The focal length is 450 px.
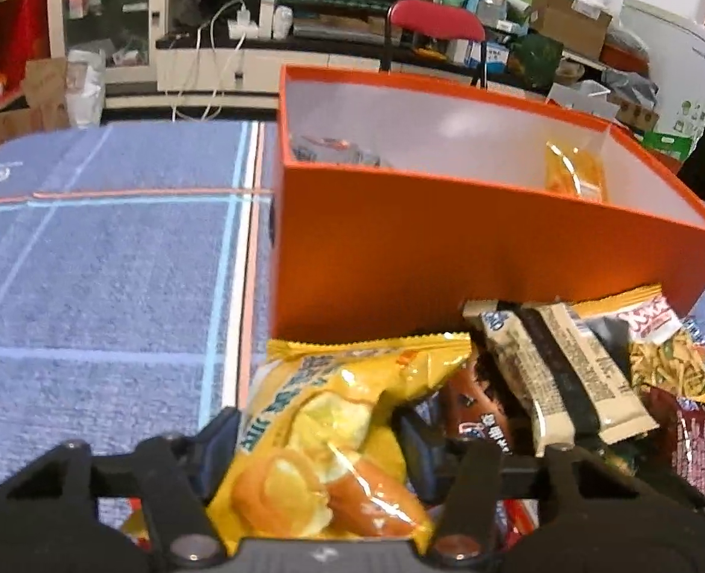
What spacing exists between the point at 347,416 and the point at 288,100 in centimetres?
23.9

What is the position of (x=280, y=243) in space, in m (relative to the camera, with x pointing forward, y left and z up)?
(0.177, 0.028, 0.017)

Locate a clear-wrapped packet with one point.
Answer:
[333,151]

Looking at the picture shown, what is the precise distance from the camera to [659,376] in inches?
7.28

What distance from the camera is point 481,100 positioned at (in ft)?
1.017

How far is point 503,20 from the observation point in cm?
132.0

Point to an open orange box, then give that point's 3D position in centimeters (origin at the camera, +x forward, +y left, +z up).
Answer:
(465, 250), at (18.9, -4.9, 1.5)

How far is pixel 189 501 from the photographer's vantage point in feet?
0.224

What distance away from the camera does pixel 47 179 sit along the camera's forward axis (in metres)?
0.321

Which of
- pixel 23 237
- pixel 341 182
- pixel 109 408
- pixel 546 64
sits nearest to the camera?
pixel 341 182

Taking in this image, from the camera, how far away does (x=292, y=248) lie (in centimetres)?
17.8

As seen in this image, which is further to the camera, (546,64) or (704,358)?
(546,64)

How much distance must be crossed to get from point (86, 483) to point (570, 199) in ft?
0.644

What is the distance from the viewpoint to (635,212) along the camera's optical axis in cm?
18.5

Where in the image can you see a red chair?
(435,28)

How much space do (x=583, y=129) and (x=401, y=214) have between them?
262 millimetres

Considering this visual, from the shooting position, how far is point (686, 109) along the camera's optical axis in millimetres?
1427

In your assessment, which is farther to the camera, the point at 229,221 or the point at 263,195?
the point at 263,195

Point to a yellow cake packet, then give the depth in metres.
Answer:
(333, 431), 0.118 metres

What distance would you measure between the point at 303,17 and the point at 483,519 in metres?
1.598

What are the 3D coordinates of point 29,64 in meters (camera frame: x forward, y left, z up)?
(1.030, 1.021, 0.736)
